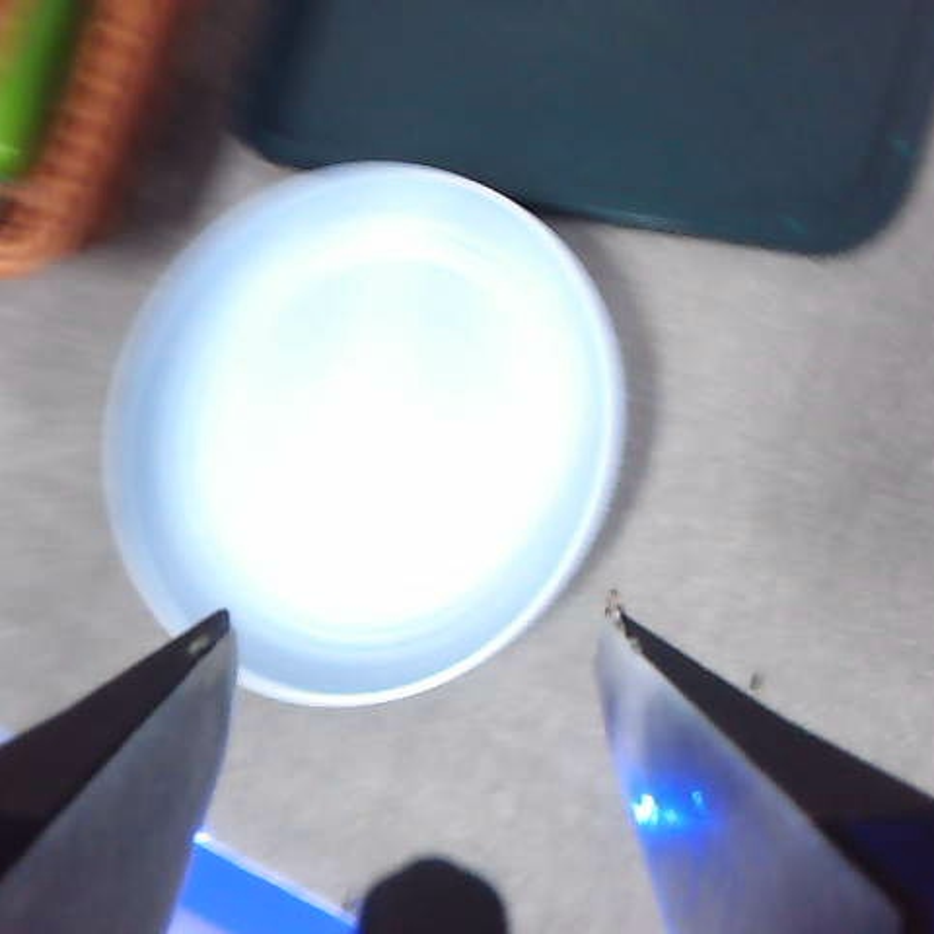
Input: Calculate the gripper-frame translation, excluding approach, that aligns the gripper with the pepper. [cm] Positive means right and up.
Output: [-17.1, +8.6]
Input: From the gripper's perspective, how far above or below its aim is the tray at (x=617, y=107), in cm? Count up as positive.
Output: +7.8
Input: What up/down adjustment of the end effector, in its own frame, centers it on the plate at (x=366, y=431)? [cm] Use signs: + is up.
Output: -3.9
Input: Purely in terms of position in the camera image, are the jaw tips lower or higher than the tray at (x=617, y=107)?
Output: Lower.
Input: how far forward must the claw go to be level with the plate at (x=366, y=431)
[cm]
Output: 20.8
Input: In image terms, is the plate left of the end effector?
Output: Yep.
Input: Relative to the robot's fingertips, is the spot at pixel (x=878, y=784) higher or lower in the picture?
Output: Lower.
